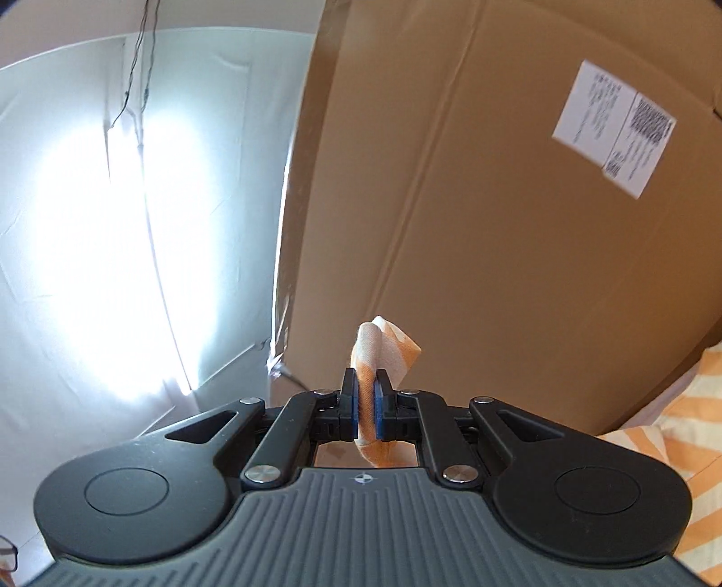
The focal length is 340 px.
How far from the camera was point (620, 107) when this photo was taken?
0.186 metres

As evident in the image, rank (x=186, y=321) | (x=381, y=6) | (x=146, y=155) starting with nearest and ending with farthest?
(x=381, y=6)
(x=146, y=155)
(x=186, y=321)

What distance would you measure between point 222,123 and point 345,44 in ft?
2.897

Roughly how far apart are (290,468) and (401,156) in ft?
1.051

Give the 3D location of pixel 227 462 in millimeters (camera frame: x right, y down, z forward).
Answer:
(-31, 38, 64)

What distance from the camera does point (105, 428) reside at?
44.25 inches

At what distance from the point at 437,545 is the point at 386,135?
34.5 cm

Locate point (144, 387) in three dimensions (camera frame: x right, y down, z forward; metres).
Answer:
(-1.033, 0.431, 1.277)

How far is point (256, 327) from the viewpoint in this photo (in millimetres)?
1890

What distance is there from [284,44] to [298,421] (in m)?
1.304

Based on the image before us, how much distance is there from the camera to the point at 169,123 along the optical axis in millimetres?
803

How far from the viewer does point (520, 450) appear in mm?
63

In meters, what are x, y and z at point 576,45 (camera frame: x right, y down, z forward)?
(0.173, -0.205, 0.178)

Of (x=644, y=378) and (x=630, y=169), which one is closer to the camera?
(x=630, y=169)

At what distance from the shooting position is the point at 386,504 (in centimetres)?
5.1

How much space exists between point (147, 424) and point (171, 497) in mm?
1871

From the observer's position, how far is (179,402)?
1.530m

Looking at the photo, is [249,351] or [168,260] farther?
[249,351]

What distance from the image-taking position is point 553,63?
19.9 centimetres

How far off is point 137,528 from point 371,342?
10.9 centimetres

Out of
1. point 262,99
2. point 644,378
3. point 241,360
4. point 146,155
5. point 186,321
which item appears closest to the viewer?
point 644,378

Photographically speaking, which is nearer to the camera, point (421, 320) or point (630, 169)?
point (630, 169)

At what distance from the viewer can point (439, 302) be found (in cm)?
38.5
